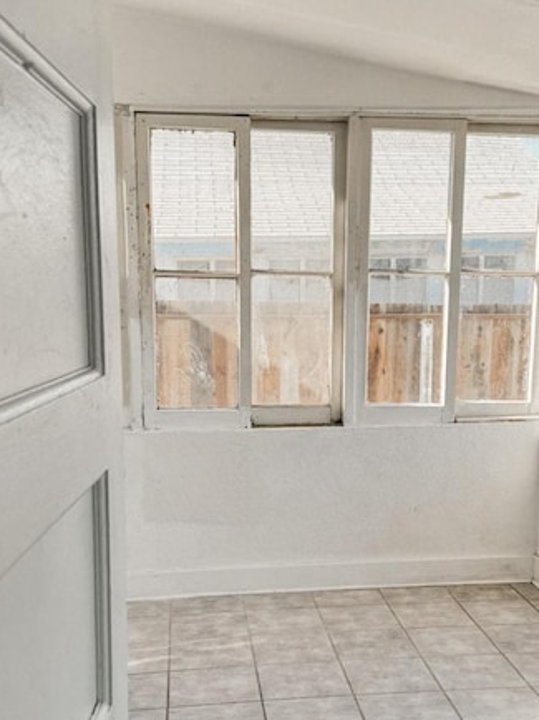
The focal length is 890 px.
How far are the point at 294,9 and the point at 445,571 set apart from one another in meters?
2.70

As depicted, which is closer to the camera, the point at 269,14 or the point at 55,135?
the point at 55,135

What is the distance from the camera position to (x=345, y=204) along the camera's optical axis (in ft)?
14.3

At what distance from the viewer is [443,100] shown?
4307 mm

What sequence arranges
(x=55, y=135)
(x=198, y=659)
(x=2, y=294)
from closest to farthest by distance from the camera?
(x=2, y=294)
(x=55, y=135)
(x=198, y=659)

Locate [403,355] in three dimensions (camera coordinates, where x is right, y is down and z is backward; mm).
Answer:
(667, -16, -4419)

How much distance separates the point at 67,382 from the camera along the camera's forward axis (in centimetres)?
89

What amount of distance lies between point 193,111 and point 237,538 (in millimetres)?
2021

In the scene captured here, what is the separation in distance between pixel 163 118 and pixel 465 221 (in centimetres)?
149

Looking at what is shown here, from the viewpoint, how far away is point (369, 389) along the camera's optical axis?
4422 millimetres

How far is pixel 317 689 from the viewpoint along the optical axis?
3.33 meters

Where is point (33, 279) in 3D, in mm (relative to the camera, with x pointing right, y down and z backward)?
(-202, -67, -799)

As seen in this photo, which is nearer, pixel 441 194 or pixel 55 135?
pixel 55 135

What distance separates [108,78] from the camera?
1.12 meters

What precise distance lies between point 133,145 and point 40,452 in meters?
3.69

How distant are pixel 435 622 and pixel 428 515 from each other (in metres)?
0.65

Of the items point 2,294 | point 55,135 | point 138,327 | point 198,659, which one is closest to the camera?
point 2,294

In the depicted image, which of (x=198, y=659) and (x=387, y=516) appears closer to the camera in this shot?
(x=198, y=659)

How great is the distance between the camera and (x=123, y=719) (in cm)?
113

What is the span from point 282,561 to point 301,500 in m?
0.33

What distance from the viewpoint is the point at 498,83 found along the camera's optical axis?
4.23m

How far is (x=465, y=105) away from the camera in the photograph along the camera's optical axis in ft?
14.1

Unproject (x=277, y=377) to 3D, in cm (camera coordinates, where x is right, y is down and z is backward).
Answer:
(4, 9, -443)
